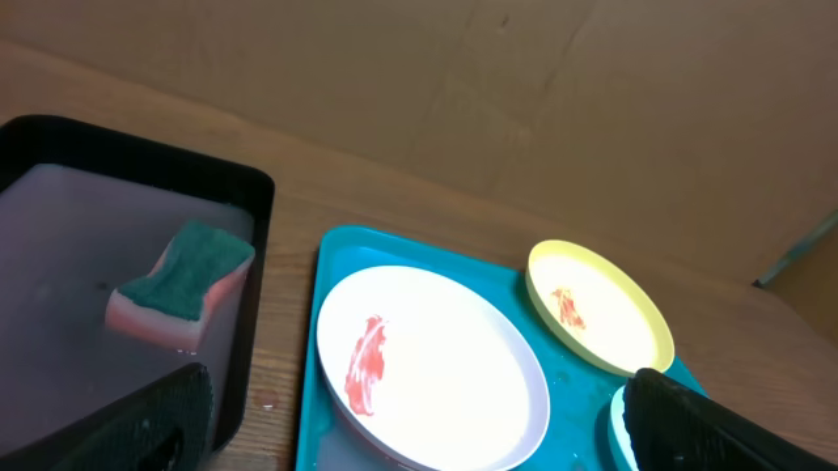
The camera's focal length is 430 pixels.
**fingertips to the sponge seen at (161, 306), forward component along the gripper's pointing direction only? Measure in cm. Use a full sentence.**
Counting only the direction the gripper points, the sponge seen at (161, 306) is ahead of the jaw tips by 13.0 centimeters.

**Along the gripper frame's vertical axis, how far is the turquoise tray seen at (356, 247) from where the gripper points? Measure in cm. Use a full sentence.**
The up/down move of the end effector in its own frame that lines it up with the turquoise tray seen at (356, 247) is 12.2 centimeters down.

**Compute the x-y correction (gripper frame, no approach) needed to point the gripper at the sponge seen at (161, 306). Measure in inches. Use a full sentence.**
Aligning the claw with the sponge seen at (161, 306) in the gripper's own frame takes 5.9 inches left and 2.8 inches down.

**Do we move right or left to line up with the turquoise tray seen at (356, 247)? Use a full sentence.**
To grasp the turquoise tray seen at (356, 247), the jaws have to slide left.

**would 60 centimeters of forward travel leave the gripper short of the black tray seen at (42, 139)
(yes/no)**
No.

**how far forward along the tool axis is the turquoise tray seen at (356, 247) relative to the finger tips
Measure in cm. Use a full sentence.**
In the gripper's forward direction, the gap from the tips to the turquoise tray seen at (356, 247) measures 30.0 centimeters.

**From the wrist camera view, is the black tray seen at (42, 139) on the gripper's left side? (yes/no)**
Yes.

